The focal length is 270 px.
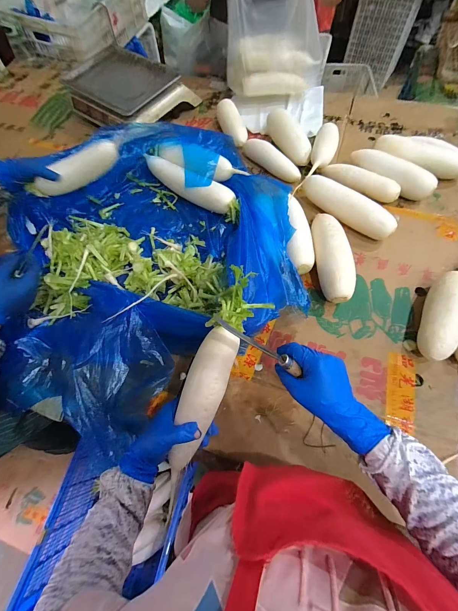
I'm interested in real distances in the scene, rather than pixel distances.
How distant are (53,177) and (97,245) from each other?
162mm

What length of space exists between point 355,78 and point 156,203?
2.195 m

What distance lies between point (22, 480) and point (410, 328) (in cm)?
159.0

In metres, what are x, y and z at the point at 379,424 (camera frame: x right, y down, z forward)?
(0.184, 0.146, 0.324)

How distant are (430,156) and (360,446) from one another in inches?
29.31

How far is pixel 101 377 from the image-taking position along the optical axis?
49.2cm

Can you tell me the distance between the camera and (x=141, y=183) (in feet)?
2.497

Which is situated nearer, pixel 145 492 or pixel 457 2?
pixel 145 492

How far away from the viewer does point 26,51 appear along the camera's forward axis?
1099 mm

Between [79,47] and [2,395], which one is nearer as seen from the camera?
[2,395]

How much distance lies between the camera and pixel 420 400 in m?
0.499

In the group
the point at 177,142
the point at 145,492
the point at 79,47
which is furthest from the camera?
the point at 79,47

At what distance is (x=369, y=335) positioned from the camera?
552mm

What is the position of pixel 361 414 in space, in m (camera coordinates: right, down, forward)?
(0.162, 0.134, 0.326)

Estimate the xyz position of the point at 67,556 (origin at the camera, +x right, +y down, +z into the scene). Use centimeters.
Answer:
(-20.6, 32.1, 33.1)

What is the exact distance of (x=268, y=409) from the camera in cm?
49.6

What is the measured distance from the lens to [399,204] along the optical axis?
70.5 cm

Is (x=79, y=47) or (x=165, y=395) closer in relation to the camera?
(x=165, y=395)

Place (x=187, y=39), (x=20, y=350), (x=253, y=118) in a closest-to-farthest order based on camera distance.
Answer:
(x=20, y=350), (x=253, y=118), (x=187, y=39)

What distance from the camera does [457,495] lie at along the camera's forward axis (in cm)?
27.8

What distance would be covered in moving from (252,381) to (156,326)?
0.215 m

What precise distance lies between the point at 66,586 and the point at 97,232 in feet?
2.175

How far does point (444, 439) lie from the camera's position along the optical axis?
0.465 meters
